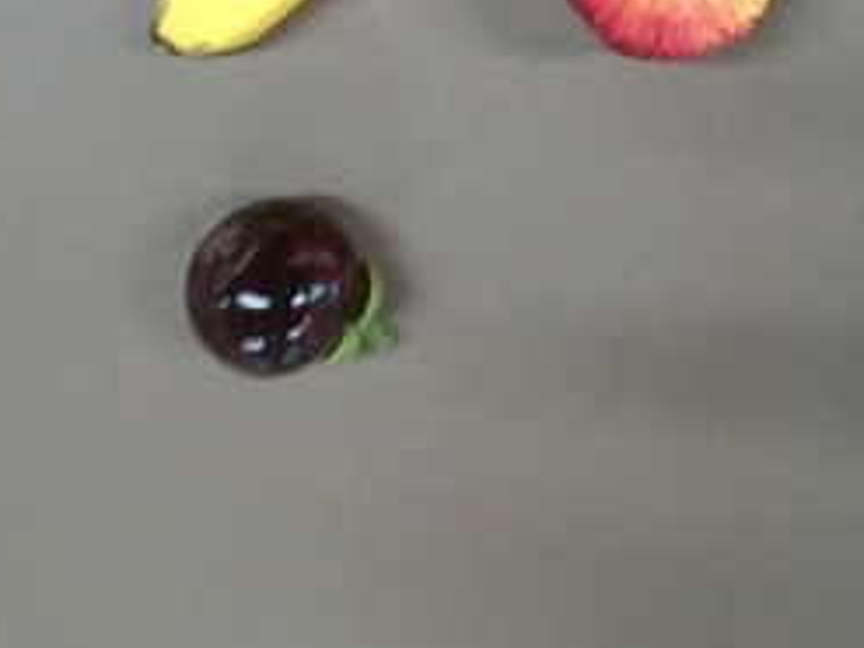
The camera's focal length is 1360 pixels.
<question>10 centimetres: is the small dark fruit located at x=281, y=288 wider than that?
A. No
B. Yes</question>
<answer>A. No</answer>
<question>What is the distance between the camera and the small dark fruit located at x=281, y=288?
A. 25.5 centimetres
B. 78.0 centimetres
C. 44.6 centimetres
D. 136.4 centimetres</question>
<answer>C. 44.6 centimetres</answer>
